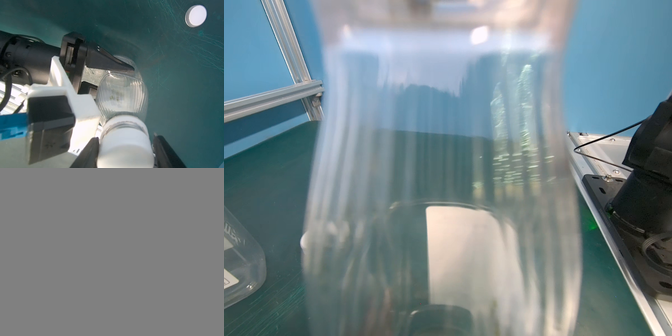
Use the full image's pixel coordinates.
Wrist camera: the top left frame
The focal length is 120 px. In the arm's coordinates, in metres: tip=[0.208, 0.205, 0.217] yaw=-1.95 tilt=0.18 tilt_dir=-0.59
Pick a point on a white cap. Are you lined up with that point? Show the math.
White cap: pixel (125, 154)
Where the gripper would land: (124, 72)
Offset right in the image ~ -0.004 m
Offset up in the image ~ 0.008 m (as if seen from straight overhead; perspective puts the point's pixel below the landing spot)
Image right, in the arm's axes = (cos(yaw), sin(yaw)) = (cos(-1.95), sin(-1.95)) = (-0.370, -0.929)
Image up, in the arm's axes = (-sin(yaw), cos(yaw)) = (0.929, -0.370)
Move = offset right * image right + offset up * image up = -0.004 * (-0.370, -0.929) + 0.008 * (0.929, -0.370) = (0.009, 0.001) m
Goal = tip + move = (0.208, 0.205) + (0.009, 0.001) = (0.217, 0.206) m
Distance to move = sqrt(0.009**2 + 0.001**2) = 0.009 m
Lined up (within 0.02 m)? 0.009 < 0.02, so yes
